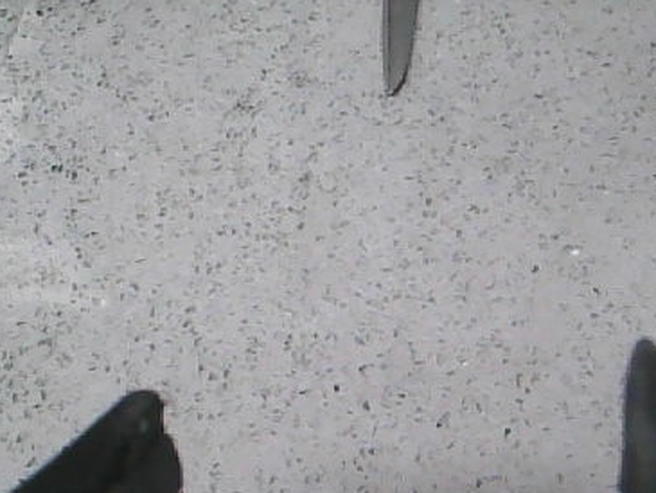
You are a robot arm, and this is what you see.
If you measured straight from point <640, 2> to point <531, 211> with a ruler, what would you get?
Approximately 105 millimetres.
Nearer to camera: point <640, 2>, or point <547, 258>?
Point <547, 258> is nearer the lens.
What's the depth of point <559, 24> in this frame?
About 325 millimetres.
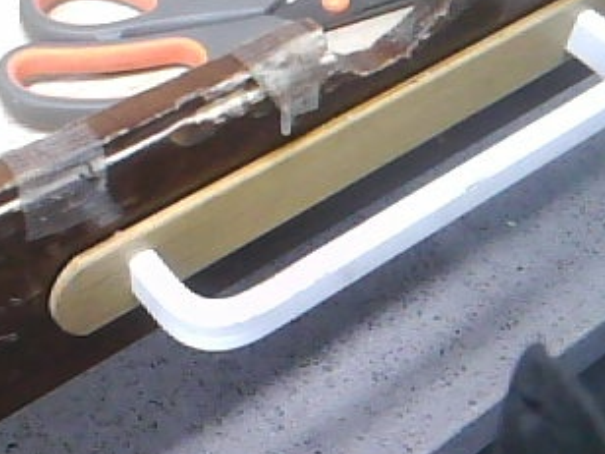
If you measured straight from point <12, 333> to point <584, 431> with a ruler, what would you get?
Approximately 152 millimetres.
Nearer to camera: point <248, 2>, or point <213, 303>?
Point <213, 303> is nearer the lens.
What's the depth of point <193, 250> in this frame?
About 229 millimetres.
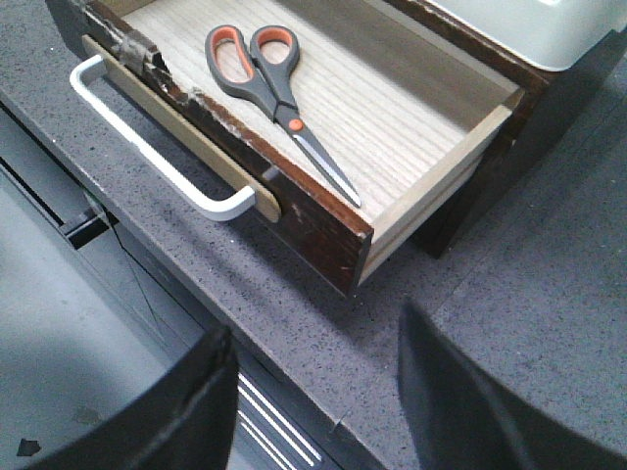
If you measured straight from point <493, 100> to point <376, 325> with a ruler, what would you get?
Approximately 204 millimetres.
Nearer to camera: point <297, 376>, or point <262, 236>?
Point <297, 376> is nearer the lens.
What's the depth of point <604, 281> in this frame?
About 452 millimetres.
